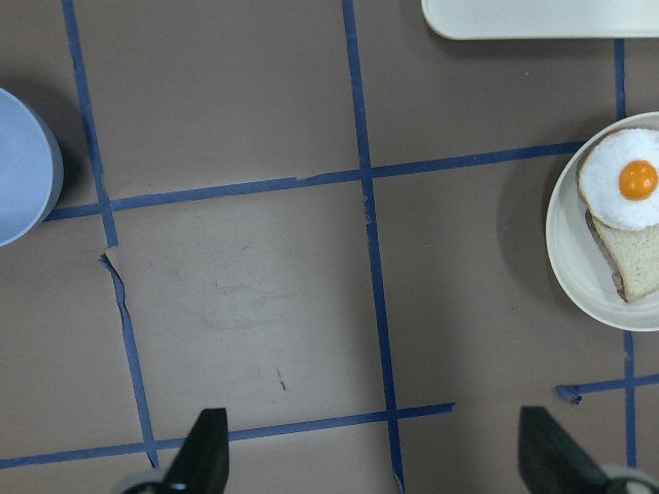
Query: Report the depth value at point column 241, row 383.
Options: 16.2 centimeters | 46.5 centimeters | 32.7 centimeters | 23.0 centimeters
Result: 46.5 centimeters
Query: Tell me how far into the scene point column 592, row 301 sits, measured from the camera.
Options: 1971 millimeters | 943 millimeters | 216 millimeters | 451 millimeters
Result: 451 millimeters
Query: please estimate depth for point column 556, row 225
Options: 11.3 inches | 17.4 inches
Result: 17.4 inches
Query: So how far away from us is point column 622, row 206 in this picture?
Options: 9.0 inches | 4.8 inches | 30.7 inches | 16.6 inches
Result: 16.6 inches
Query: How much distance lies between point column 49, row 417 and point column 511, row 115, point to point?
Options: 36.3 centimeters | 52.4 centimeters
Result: 52.4 centimeters
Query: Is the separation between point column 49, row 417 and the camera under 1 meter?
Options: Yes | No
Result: Yes
